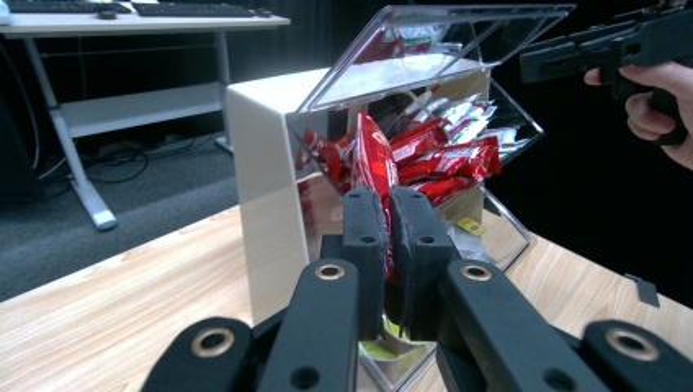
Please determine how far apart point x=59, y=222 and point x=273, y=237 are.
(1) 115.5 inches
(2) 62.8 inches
2
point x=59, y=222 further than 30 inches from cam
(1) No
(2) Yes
2
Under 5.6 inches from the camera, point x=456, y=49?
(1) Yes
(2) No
2
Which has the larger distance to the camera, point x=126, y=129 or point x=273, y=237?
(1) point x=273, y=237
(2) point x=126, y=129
2
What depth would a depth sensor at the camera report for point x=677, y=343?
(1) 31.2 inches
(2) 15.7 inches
2
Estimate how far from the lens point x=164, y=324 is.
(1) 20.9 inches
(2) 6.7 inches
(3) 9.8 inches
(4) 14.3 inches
4
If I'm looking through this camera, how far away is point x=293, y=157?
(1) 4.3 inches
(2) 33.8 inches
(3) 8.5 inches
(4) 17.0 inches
3
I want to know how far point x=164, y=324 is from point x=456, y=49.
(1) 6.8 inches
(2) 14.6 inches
2
